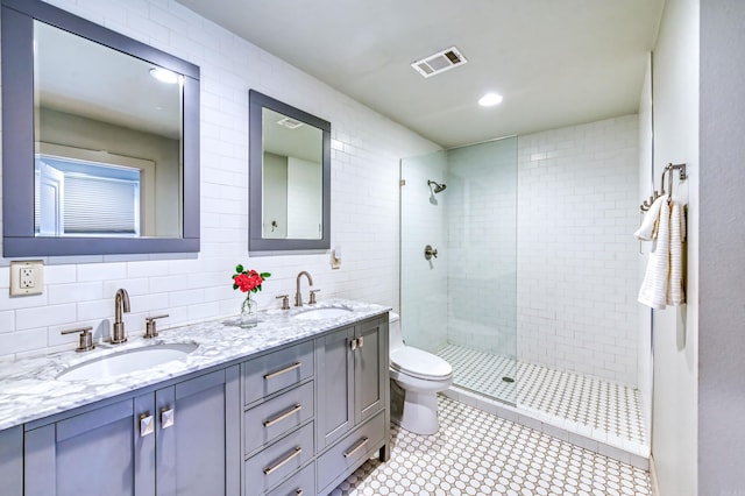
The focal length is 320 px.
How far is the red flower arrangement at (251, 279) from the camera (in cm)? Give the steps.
Opposite edges: (235, 267), (269, 277)
Physical size ≈ 17.9 cm
Size in pixels = √((269 − 235)² + (277 − 267)²) = 35 px
Depth = focal length × physical size ÷ size in pixels = 320 × 17.9 ÷ 35 = 163.7 cm
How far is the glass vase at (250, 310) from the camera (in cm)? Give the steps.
Opposite edges: (248, 292), (250, 327)
Physical size ≈ 18.3 cm
Size in pixels = √((250 − 248)² + (327 − 292)²) = 35 px
Depth = focal length × physical size ÷ size in pixels = 320 × 18.3 ÷ 35 = 167.3 cm
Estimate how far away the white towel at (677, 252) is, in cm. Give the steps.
Opposite edges: (677, 201), (675, 305)
Physical size ≈ 34.2 cm
Size in pixels = √((677 − 675)² + (305 − 201)²) = 104 px
Depth = focal length × physical size ÷ size in pixels = 320 × 34.2 ÷ 104 = 105.2 cm
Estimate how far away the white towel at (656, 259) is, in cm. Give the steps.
Opposite edges: (659, 197), (655, 309)
Physical size ≈ 37.9 cm
Size in pixels = √((659 − 655)² + (309 − 197)²) = 112 px
Depth = focal length × physical size ÷ size in pixels = 320 × 37.9 ÷ 112 = 108.3 cm
